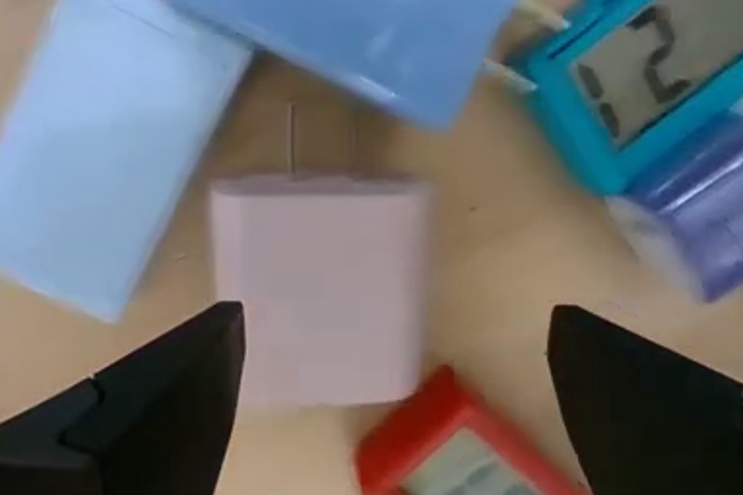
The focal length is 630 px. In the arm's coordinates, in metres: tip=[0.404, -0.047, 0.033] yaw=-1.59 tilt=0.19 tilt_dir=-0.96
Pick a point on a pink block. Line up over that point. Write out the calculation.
Pink block: at (321, 292)
Going straight down, the gripper lands at: (370, 291)
Error right in the image ≈ -0.010 m
Error up in the image ≈ 0.000 m
Image right, in the arm's axes = (cos(yaw), sin(yaw)) = (cos(-1.59), sin(-1.59)) = (-0.019, -1.000)
Image up, in the arm's axes = (-sin(yaw), cos(yaw)) = (1.000, -0.019)
Move = error right × image right + error up × image up = -0.010 × (-0.019, -1.000) + 0.000 × (1.000, -0.019) = (0.000, 0.010) m
Goal = tip + move = (0.404, -0.047) + (0.000, 0.010) = (0.404, -0.037) m
Distance to move = √(0.000² + 0.010²) = 0.010 m
Lined up before the move (within 0.02 m)? 0.010 < 0.02, so yes
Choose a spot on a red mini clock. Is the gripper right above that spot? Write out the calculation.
Red mini clock: at (476, 484)
Going straight down, the gripper lands at: (370, 291)
Error right in the image ≈ 0.033 m
Error up in the image ≈ -0.061 m
Image right, in the arm's axes = (cos(yaw), sin(yaw)) = (cos(-1.59), sin(-1.59)) = (-0.019, -1.000)
Image up, in the arm's axes = (-sin(yaw), cos(yaw)) = (1.000, -0.019)
Move = error right × image right + error up × image up = 0.033 × (-0.019, -1.000) + (-0.061) × (1.000, -0.019) = (-0.062, -0.032) m
Goal = tip + move = (0.404, -0.047) + (-0.062, -0.032) = (0.342, -0.079) m
Distance to move = √((-0.062)² + (-0.032)²) = 0.070 m
Lined up (within 0.02 m)? 0.070 ≥ 0.02, so no
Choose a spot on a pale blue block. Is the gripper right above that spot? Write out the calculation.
Pale blue block: at (99, 138)
Going straight down, the gripper lands at: (370, 291)
Error right in the image ≈ -0.052 m
Error up in the image ≈ 0.031 m
Image right, in the arm's axes = (cos(yaw), sin(yaw)) = (cos(-1.59), sin(-1.59)) = (-0.019, -1.000)
Image up, in the arm's axes = (-sin(yaw), cos(yaw)) = (1.000, -0.019)
Move = error right × image right + error up × image up = -0.052 × (-0.019, -1.000) + 0.031 × (1.000, -0.019) = (0.032, 0.051) m
Goal = tip + move = (0.404, -0.047) + (0.032, 0.051) = (0.436, 0.004) m
Distance to move = √(0.032² + 0.051²) = 0.060 m
Lined up (within 0.02 m)? 0.060 ≥ 0.02, so no
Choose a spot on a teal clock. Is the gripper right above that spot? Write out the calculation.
Teal clock: at (679, 28)
Going straight down, the gripper lands at: (370, 291)
Error right in the image ≈ 0.072 m
Error up in the image ≈ 0.053 m
Image right, in the arm's axes = (cos(yaw), sin(yaw)) = (cos(-1.59), sin(-1.59)) = (-0.019, -1.000)
Image up, in the arm's axes = (-sin(yaw), cos(yaw)) = (1.000, -0.019)
Move = error right × image right + error up × image up = 0.072 × (-0.019, -1.000) + 0.053 × (1.000, -0.019) = (0.052, -0.073) m
Goal = tip + move = (0.404, -0.047) + (0.052, -0.073) = (0.456, -0.120) m
Distance to move = √(0.052² + (-0.073)²) = 0.090 m
Lined up (within 0.02 m)? 0.090 ≥ 0.02, so no
